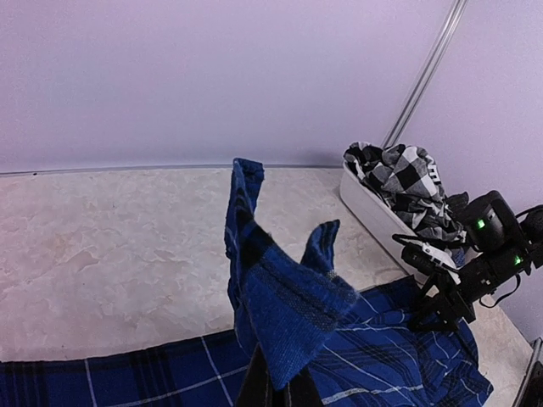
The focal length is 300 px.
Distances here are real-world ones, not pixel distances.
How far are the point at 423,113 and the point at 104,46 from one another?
0.824 metres

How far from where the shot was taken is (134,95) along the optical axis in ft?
1.427

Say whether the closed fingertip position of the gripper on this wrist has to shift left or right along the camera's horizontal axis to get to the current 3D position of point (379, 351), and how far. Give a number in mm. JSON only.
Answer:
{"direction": "right", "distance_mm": 135}

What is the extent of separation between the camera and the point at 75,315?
0.872 ft

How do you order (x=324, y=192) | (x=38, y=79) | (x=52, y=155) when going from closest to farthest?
(x=38, y=79) < (x=52, y=155) < (x=324, y=192)

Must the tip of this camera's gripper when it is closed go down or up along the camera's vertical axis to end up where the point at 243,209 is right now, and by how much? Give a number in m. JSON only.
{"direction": "up", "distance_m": 0.049}

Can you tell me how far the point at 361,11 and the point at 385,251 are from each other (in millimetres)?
505

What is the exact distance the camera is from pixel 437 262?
37.8cm

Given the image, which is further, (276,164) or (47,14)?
(276,164)

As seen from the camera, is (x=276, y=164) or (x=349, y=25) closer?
(x=349, y=25)

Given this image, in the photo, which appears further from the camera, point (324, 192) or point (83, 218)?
point (324, 192)

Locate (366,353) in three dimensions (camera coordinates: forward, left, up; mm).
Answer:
(324, -115, -182)

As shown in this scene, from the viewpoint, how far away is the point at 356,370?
0.298 metres

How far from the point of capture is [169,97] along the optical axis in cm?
47.1

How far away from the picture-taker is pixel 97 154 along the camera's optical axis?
469mm

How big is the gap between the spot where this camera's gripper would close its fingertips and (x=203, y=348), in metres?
0.234

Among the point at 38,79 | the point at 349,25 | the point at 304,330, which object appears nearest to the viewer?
the point at 304,330

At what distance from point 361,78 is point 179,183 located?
48.5 centimetres

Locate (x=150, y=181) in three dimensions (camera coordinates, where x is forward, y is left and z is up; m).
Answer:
(0.489, 0.210, 0.040)

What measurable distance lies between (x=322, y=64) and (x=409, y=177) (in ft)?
0.964

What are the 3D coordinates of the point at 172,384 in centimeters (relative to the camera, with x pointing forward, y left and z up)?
(24.4, 9.7, -17.5)

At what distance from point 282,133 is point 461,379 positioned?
59.9cm

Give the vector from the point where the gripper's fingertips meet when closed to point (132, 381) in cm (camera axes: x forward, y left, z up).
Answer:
(13.5, 13.4, -11.9)

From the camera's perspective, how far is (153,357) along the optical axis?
10.20 inches

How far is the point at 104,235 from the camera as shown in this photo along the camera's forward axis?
1.203 feet

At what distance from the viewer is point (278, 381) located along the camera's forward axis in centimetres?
6.9

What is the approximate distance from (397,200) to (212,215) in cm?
33.7
